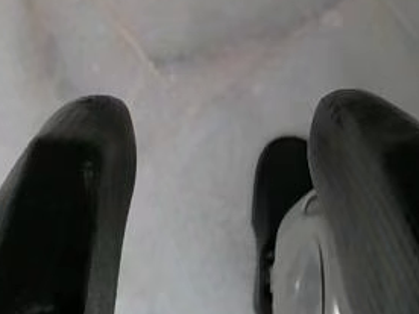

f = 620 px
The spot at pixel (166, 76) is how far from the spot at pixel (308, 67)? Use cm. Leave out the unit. 16.0
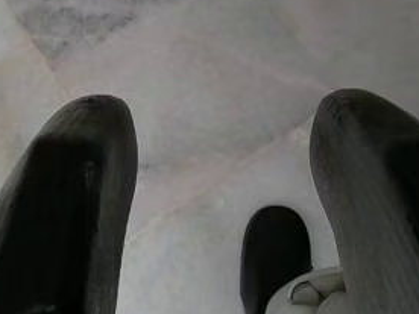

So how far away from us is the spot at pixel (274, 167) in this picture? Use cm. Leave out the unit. 70.2
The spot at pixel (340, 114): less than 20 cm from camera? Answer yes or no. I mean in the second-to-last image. yes
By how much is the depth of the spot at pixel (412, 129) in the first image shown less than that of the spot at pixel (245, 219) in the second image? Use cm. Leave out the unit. 61.6
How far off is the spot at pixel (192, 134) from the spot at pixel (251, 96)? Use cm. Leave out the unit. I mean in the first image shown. 7.8
